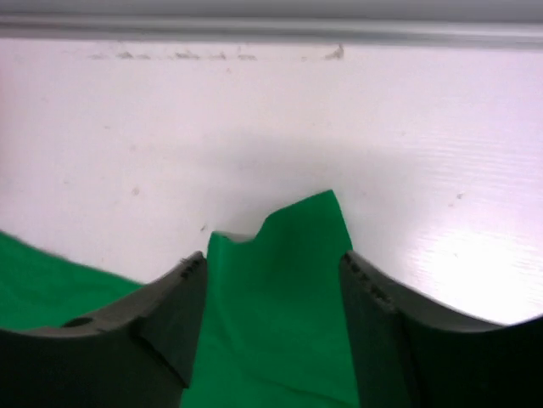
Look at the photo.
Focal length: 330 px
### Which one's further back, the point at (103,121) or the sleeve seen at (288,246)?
the point at (103,121)

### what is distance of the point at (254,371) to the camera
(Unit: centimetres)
29.0 cm

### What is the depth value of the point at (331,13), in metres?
0.304 m

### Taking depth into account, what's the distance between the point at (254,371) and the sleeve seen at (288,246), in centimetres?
11.3 cm

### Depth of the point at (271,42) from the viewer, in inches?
12.7 in

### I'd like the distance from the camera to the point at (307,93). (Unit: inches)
11.7 in

